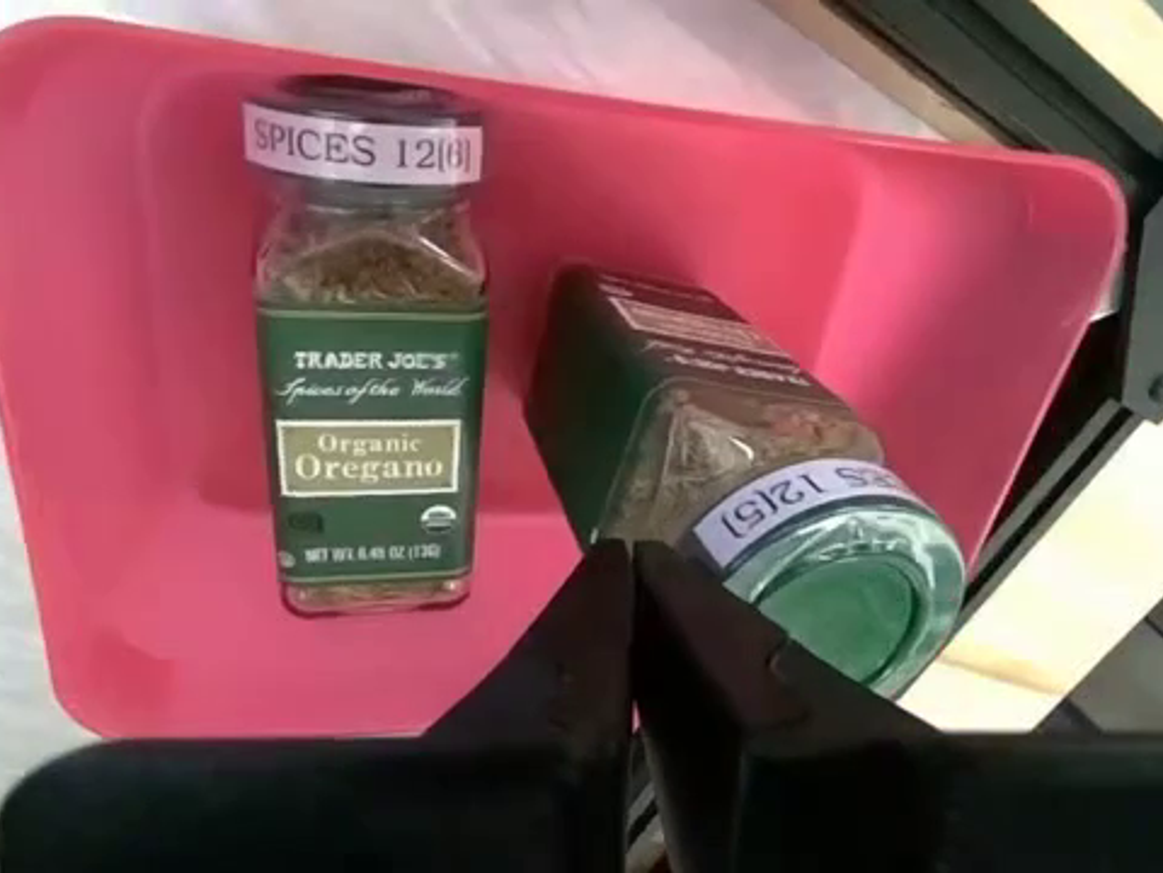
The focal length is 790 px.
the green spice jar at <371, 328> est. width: 40 millimetres
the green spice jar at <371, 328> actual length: 107 millimetres
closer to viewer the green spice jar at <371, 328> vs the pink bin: the green spice jar
